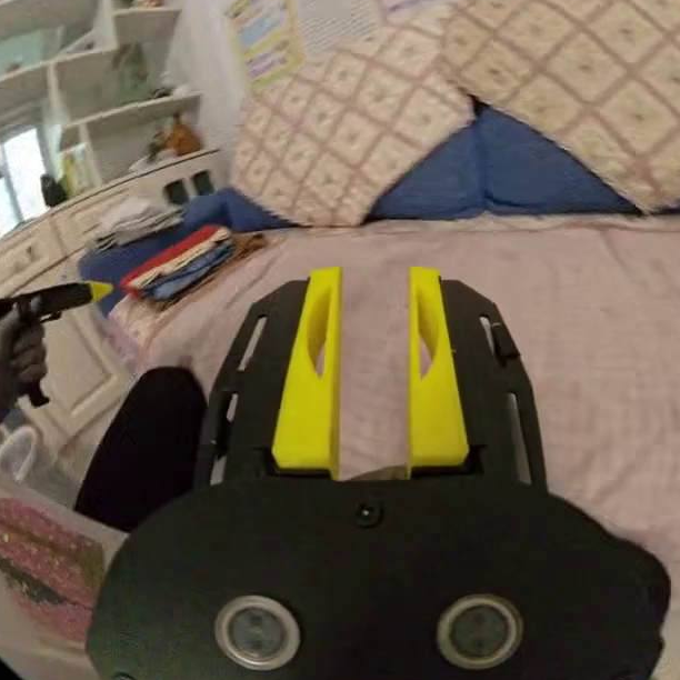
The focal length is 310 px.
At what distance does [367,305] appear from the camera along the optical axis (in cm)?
43.3

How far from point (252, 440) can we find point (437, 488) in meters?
0.041

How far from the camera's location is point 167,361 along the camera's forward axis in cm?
51.3

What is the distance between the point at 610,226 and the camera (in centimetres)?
36.5

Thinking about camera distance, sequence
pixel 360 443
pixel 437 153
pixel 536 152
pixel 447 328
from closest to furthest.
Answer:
1. pixel 447 328
2. pixel 360 443
3. pixel 536 152
4. pixel 437 153

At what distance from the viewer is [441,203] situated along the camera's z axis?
0.600 m

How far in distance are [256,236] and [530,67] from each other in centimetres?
80.1

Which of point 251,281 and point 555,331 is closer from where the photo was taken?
point 555,331

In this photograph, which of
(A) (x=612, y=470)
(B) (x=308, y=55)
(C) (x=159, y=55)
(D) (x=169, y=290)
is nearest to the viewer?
(A) (x=612, y=470)

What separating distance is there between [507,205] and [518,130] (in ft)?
0.519

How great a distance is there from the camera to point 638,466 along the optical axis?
153 mm

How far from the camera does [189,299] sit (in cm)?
67.4

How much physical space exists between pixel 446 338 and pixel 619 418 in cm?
22.8

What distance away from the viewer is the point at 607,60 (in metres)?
0.260

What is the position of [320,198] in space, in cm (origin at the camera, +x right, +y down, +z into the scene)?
(-5.9, -36.0, 74.8)

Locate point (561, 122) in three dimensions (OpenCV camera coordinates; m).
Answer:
(0.393, -0.375, 0.367)

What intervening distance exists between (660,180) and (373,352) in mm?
570

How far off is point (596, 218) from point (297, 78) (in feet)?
2.927

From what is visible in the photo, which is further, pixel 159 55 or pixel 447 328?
pixel 159 55

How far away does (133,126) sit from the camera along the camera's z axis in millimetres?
1154

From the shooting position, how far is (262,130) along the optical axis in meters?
0.836

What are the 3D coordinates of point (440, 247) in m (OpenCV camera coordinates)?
(0.178, -0.162, 0.514)

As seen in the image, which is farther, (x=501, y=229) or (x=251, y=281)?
(x=251, y=281)
